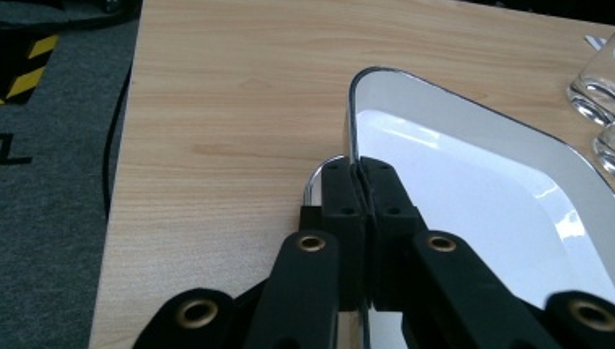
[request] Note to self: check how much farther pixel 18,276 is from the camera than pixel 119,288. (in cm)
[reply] 56.8 cm
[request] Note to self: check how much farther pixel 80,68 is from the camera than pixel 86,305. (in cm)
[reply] 36.4 cm
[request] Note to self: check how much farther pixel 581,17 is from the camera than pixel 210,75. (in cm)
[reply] 99.2 cm
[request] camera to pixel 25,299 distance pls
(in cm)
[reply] 69.6 cm
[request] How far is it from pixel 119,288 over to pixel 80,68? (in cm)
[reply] 116.6 cm
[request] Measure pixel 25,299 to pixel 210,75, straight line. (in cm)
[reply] 72.9 cm
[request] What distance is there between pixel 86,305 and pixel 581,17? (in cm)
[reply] 173.8 cm
